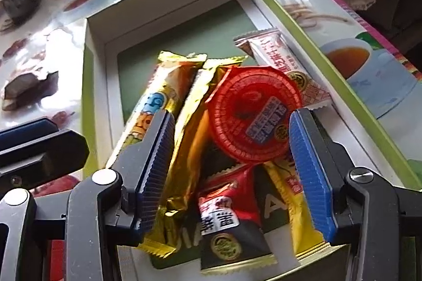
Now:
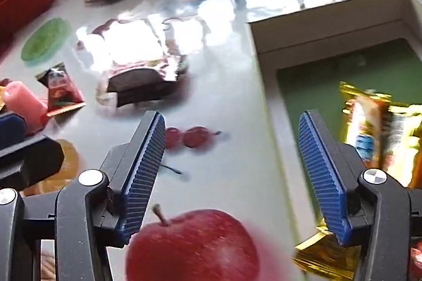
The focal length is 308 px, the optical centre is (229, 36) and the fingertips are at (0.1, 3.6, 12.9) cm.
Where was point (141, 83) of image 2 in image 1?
[28, 86]
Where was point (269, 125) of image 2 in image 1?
[107, 99]
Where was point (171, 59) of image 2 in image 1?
[44, 62]
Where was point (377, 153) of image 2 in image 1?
[173, 110]
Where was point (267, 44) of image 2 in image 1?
[110, 34]
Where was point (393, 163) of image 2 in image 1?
[182, 116]
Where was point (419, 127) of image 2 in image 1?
[211, 80]
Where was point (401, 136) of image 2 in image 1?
[191, 91]
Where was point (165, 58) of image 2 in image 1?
[42, 62]
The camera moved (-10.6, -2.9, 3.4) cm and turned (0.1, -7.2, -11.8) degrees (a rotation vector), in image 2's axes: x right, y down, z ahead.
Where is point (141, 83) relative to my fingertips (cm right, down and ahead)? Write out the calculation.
Match in image 1: (28, 86)
Lens distortion: too large to triangulate
Depth by eye ≈ 26.0 cm
Right of the camera ≈ -7.7 cm
Down from the camera ≈ 4.1 cm
Offset = (right, down, depth) - fingertips = (-7.7, 4.1, 26.0) - (0.1, 3.6, 12.9) = (-7.8, 0.5, 13.1) cm
Between the fingers? no
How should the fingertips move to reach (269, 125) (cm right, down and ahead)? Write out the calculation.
Match in image 1: (107, 99)
Lens distortion: too large to triangulate
Depth by eye ≈ 21.0 cm
Right of the camera ≈ 2.9 cm
Down from the camera ≈ 6.3 cm
Offset = (right, down, depth) - fingertips = (2.9, 6.3, 21.0) - (0.1, 3.6, 12.9) = (2.8, 2.7, 8.1) cm
Between the fingers? no
